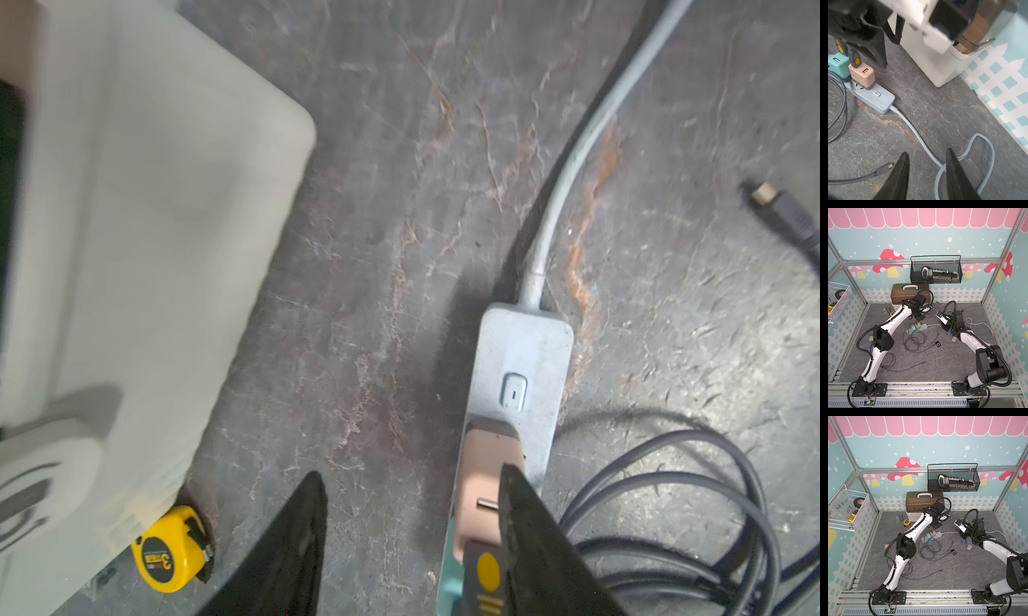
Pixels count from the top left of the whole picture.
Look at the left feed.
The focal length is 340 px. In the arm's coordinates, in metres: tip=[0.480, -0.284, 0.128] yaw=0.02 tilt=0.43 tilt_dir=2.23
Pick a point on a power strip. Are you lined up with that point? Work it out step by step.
Power strip: at (524, 353)
Where the gripper would land: (459, 362)
Offset right in the picture ≈ 0.034 m
Offset up in the picture ≈ 0.015 m
Picture right, in the arm's axes = (cos(yaw), sin(yaw)) = (cos(0.02), sin(0.02)) = (1.000, 0.020)
Picture up, in the arm's axes = (-sin(yaw), cos(yaw)) = (-0.020, 1.000)
Move = offset right × picture right + offset up × picture up = 0.034 × (1.000, 0.020) + 0.015 × (-0.020, 1.000) = (0.034, 0.016) m
Target = tip + move = (0.480, -0.284) + (0.034, 0.016) = (0.514, -0.268) m
Distance to move = √(0.034² + 0.016²) = 0.038 m
Lined up (within 0.02 m)? 0.038 ≥ 0.02, so no
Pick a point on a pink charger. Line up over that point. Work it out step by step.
Pink charger: at (483, 480)
Where the gripper would land: (459, 362)
Offset right in the picture ≈ 0.019 m
Offset up in the picture ≈ -0.023 m
Picture right, in the arm's axes = (cos(yaw), sin(yaw)) = (cos(0.02), sin(0.02)) = (1.000, 0.020)
Picture up, in the arm's axes = (-sin(yaw), cos(yaw)) = (-0.020, 1.000)
Move = offset right × picture right + offset up × picture up = 0.019 × (1.000, 0.020) + (-0.023) × (-0.020, 1.000) = (0.019, -0.023) m
Target = tip + move = (0.480, -0.284) + (0.019, -0.023) = (0.499, -0.307) m
Distance to move = √(0.019² + (-0.023)²) = 0.030 m
Already lined up (within 0.02 m)? 0.030 ≥ 0.02, so no
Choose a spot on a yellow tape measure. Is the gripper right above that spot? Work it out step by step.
Yellow tape measure: at (170, 555)
Where the gripper would land: (459, 362)
Offset right in the picture ≈ -0.216 m
Offset up in the picture ≈ -0.153 m
Picture right, in the arm's axes = (cos(yaw), sin(yaw)) = (cos(0.02), sin(0.02)) = (1.000, 0.020)
Picture up, in the arm's axes = (-sin(yaw), cos(yaw)) = (-0.020, 1.000)
Move = offset right × picture right + offset up × picture up = -0.216 × (1.000, 0.020) + (-0.153) × (-0.020, 1.000) = (-0.213, -0.157) m
Target = tip + move = (0.480, -0.284) + (-0.213, -0.157) = (0.267, -0.441) m
Distance to move = √((-0.213)² + (-0.157)²) = 0.265 m
Lined up (within 0.02 m)? 0.265 ≥ 0.02, so no
